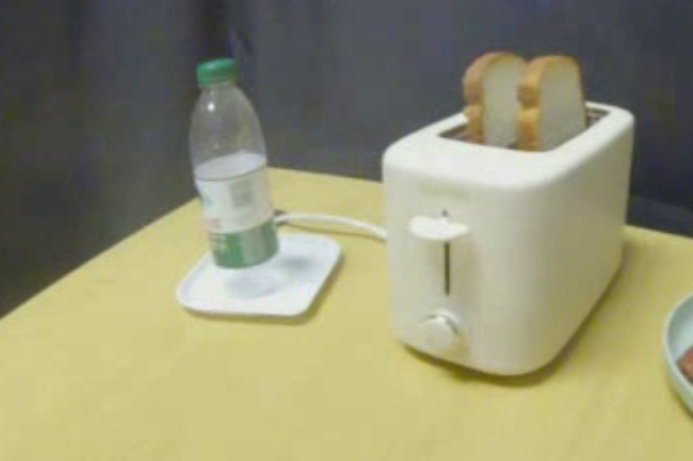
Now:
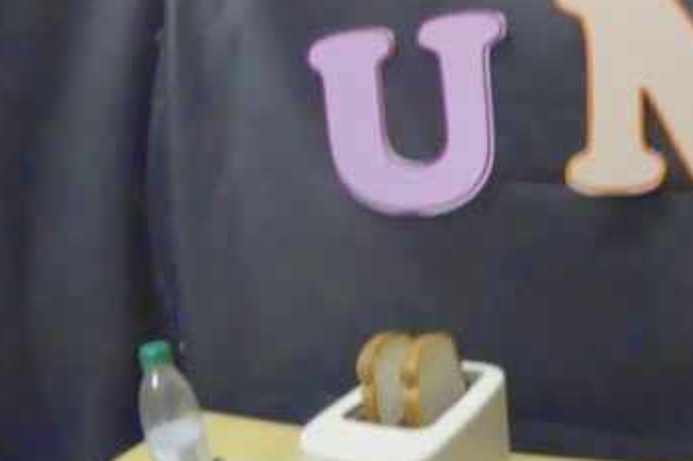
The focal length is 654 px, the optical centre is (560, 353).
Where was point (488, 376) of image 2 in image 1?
[614, 116]
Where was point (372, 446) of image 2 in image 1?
[477, 164]
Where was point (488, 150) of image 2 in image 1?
out of view
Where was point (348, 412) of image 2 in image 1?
[447, 132]
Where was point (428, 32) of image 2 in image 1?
out of view
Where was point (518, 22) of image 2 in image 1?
out of view
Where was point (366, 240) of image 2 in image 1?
out of view
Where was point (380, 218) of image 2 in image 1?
out of view
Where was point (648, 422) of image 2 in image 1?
out of view
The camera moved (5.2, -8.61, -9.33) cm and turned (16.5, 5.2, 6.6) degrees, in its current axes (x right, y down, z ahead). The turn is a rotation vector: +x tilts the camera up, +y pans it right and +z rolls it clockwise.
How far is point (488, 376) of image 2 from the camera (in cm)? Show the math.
Same point in image 1: (614, 116)
Lens distortion: too large to triangulate
Depth ≈ 64.4 cm
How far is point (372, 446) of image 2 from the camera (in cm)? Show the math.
Same point in image 1: (477, 164)
Lens distortion: too large to triangulate
Depth ≈ 49.1 cm
